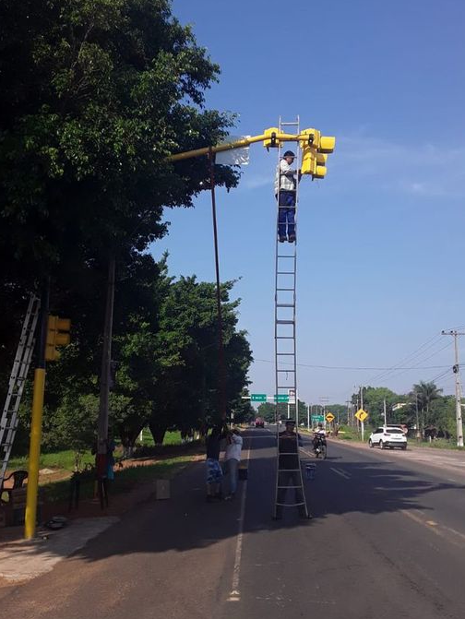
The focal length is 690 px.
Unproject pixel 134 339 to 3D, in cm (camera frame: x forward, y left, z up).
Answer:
(2986, 425, -128)

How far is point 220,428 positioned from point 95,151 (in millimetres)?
8946

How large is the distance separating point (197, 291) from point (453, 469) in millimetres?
21442

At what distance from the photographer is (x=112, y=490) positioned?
755 inches

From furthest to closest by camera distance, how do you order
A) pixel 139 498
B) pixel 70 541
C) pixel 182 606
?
pixel 139 498, pixel 70 541, pixel 182 606

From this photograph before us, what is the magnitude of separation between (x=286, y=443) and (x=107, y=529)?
370 cm

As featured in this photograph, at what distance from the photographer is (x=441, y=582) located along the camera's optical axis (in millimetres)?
8093

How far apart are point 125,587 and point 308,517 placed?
597 centimetres

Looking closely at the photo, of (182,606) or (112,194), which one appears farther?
(112,194)

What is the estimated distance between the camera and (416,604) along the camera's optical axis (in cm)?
710

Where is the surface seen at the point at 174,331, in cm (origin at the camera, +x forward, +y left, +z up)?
(3894, 326, -125)

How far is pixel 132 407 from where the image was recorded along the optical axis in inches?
1290

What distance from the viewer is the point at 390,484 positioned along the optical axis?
815 inches

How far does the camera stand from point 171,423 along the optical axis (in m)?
44.8

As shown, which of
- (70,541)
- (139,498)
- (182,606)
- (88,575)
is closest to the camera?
(182,606)

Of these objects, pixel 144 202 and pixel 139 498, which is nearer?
pixel 144 202

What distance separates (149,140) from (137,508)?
29.4 ft

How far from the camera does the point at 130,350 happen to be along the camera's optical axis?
97.9 ft

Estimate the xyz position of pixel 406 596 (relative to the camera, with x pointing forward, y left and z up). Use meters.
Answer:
(7.43, -1.88, -3.09)

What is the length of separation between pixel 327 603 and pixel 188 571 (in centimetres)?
231

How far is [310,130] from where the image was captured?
11.1 m

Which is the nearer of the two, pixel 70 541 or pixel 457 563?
pixel 457 563

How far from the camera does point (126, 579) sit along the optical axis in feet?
27.5
